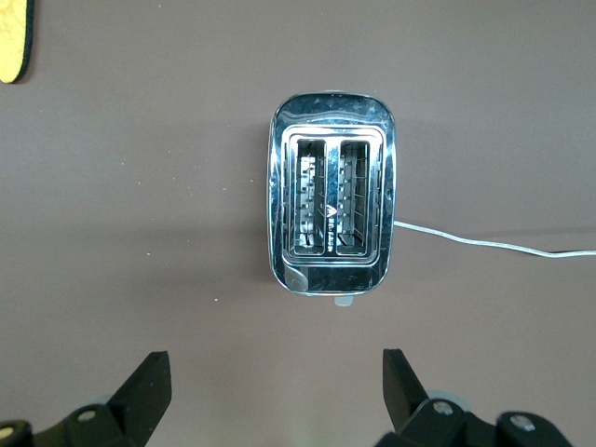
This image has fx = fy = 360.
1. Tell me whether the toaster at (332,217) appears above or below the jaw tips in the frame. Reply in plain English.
In the frame, the toaster at (332,217) is above the jaw tips.
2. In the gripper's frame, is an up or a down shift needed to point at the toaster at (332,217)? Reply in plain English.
In the tool frame, the vertical direction toward the toaster at (332,217) is up.
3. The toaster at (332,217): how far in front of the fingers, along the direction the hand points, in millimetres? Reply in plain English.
Along the tool axis, the toaster at (332,217) sits beyond the tool tip by 282 mm.
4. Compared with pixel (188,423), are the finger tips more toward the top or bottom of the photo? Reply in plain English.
The finger tips are nearer the top of the photo than pixel (188,423).
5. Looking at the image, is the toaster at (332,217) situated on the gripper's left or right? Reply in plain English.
Relative to the end effector, the toaster at (332,217) falls on the right.
